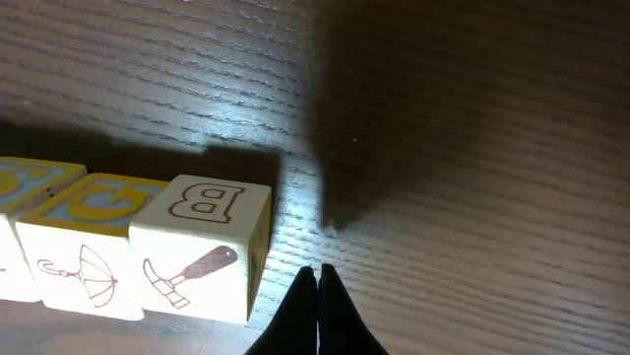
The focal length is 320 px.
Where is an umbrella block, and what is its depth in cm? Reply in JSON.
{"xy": [73, 231], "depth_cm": 7.8}
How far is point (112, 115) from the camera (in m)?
0.096
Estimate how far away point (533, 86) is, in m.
0.083
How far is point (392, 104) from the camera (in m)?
0.088
